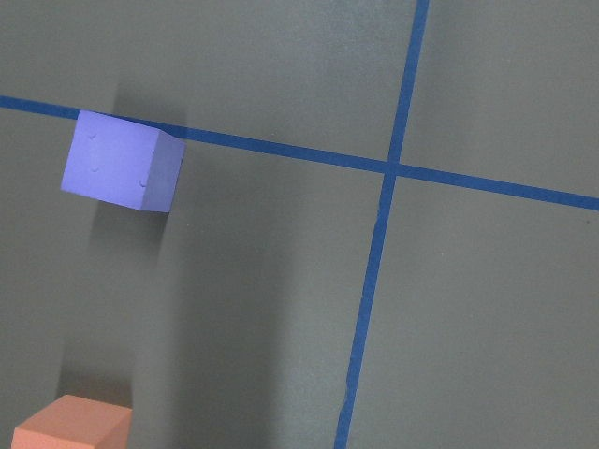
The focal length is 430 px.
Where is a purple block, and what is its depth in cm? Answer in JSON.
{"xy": [124, 163], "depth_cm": 30.7}
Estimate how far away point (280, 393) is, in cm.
36.0
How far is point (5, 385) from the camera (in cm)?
37.0
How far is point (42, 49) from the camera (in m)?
0.370
